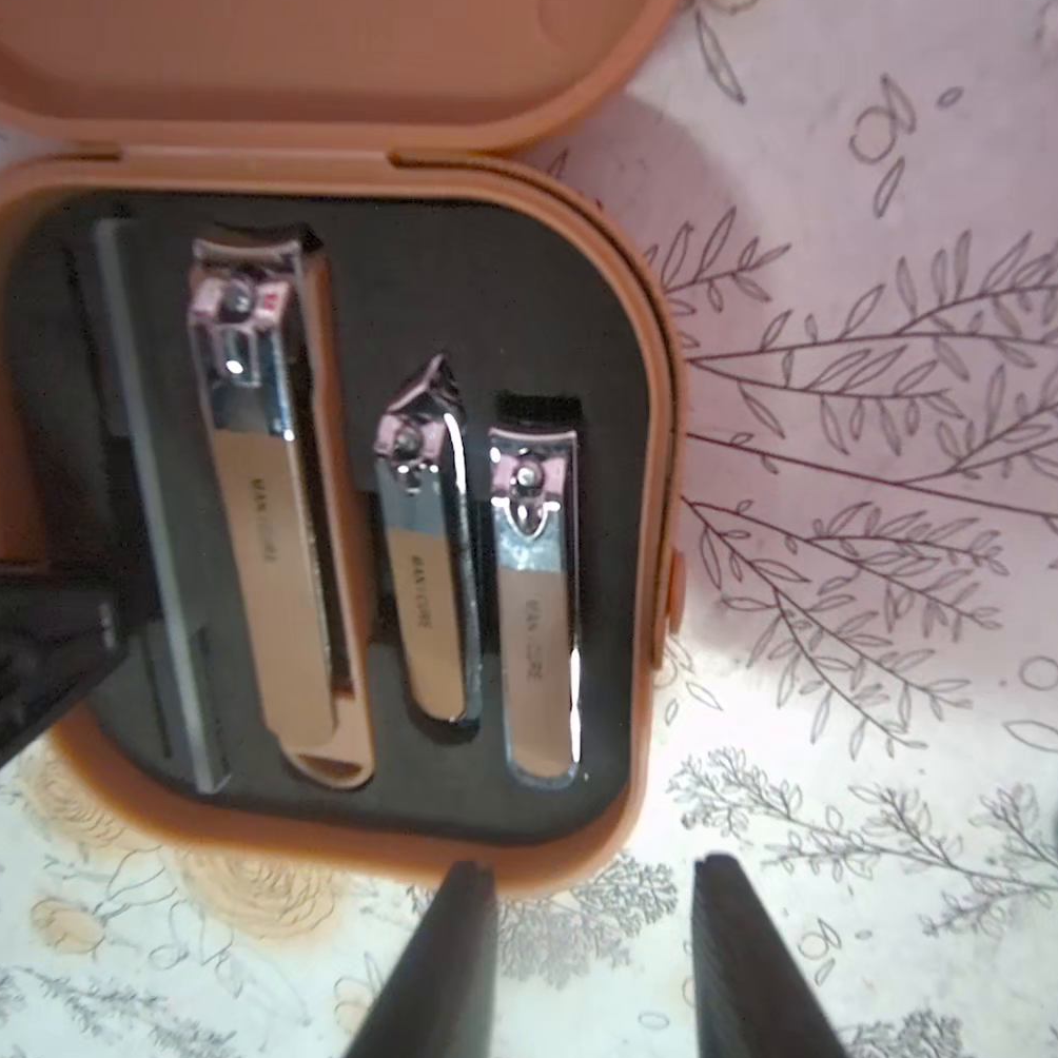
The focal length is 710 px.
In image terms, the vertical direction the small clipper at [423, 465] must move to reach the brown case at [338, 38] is up.
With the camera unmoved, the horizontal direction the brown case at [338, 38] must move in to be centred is right.
